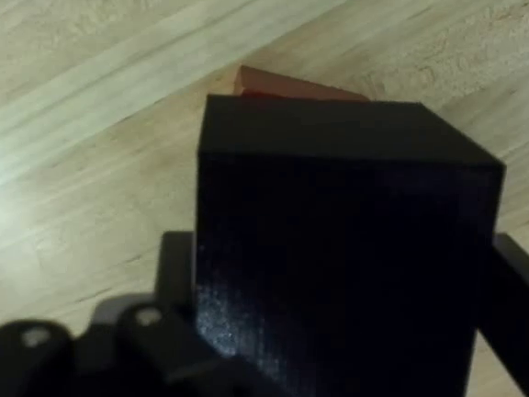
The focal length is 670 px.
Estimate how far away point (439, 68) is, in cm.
25.4
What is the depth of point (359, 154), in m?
0.14
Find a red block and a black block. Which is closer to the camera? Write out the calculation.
Red block: at (292, 84), depth ≈ 25.2 cm
Black block: at (351, 230), depth ≈ 14.0 cm
Compare the depths: 14.0 < 25.2
Closer to the camera: black block
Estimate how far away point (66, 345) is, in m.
0.11
